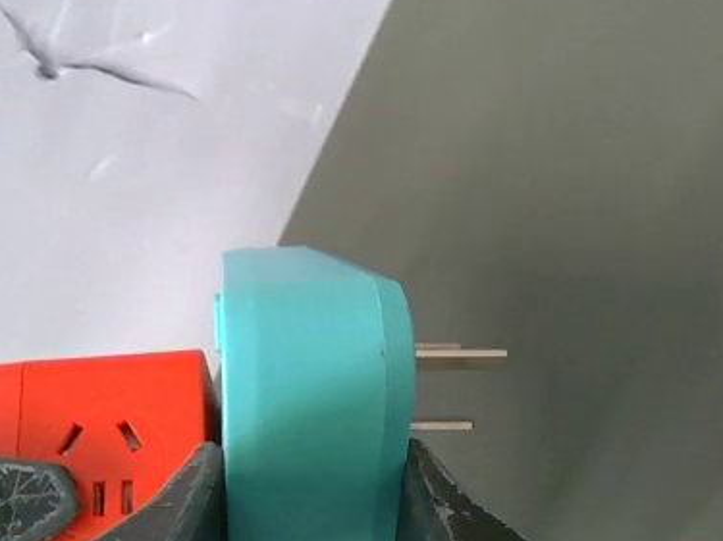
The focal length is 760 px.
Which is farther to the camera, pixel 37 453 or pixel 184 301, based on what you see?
pixel 184 301

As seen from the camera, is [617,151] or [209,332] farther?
[209,332]

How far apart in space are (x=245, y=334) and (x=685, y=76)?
0.139 m

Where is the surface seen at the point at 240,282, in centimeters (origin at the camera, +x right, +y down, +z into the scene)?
(-2.1, 0.2, 13.0)

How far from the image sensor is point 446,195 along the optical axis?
27.2 cm

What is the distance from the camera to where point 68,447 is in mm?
168

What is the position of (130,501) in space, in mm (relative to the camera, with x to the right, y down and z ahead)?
(-52, 52, 163)

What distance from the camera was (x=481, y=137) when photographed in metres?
0.261

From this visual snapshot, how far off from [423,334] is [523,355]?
0.050 m

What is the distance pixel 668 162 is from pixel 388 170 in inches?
5.03

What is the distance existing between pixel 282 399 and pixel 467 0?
20.4cm

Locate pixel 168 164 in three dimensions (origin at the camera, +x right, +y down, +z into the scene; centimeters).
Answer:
(-10.3, -5.6, 40.9)

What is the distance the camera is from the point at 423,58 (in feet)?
0.975

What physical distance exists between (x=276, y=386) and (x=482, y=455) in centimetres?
13.2

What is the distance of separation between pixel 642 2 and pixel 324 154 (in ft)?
0.544

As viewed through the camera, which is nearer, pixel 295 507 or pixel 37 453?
pixel 295 507

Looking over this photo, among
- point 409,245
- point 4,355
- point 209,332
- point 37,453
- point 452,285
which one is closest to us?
point 37,453

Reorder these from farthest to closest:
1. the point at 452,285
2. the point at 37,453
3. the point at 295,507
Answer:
the point at 452,285 → the point at 37,453 → the point at 295,507

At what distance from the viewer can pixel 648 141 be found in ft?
0.668

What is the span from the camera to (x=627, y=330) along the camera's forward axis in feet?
0.650

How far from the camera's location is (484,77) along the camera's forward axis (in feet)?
0.867

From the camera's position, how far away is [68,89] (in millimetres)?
367

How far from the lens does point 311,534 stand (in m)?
0.124
